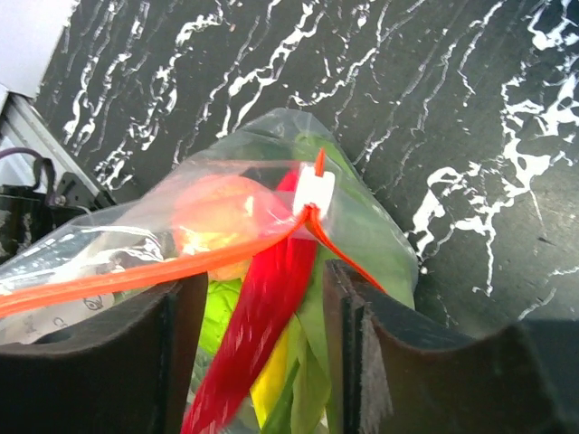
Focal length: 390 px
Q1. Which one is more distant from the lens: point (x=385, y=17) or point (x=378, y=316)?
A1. Point (x=385, y=17)

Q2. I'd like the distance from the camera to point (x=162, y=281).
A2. 114 mm

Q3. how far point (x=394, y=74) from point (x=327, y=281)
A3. 221 mm

